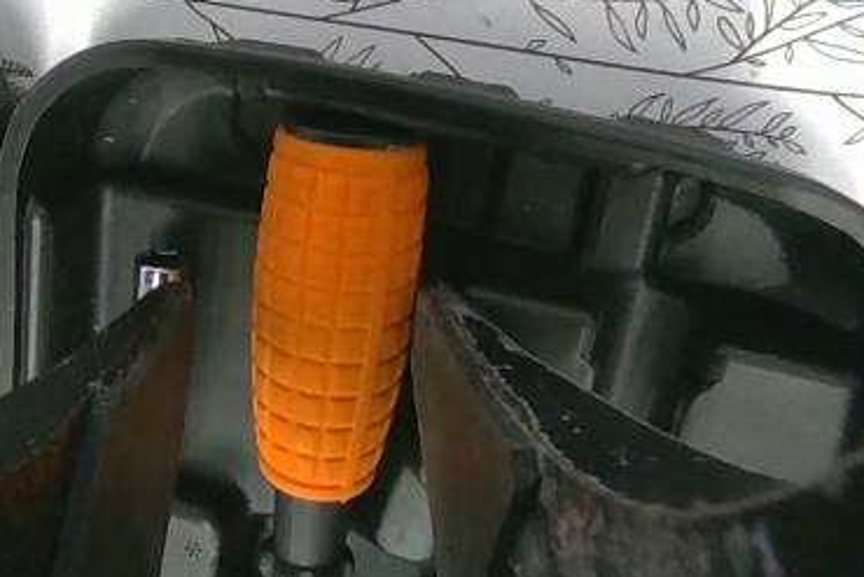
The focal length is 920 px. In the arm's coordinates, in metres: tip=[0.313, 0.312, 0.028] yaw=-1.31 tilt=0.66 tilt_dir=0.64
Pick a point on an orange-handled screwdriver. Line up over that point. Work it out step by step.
Orange-handled screwdriver: pixel (339, 286)
Where the gripper would land: (300, 304)
Offset right in the picture ≈ 0.008 m
Offset up in the picture ≈ 0.008 m
Picture right, in the arm's axes = (cos(yaw), sin(yaw)) = (cos(-1.31), sin(-1.31)) = (0.258, -0.966)
Picture up, in the arm's axes = (-sin(yaw), cos(yaw)) = (0.966, 0.258)
Move = offset right × picture right + offset up × picture up = 0.008 × (0.258, -0.966) + 0.008 × (0.966, 0.258) = (0.010, -0.006) m
New position = tip + move = (0.313, 0.312) + (0.010, -0.006) = (0.323, 0.306) m
Length of the move = √(0.010² + (-0.006)²) = 0.012 m
Already lined up (within 0.02 m)? 0.012 < 0.02, so yes
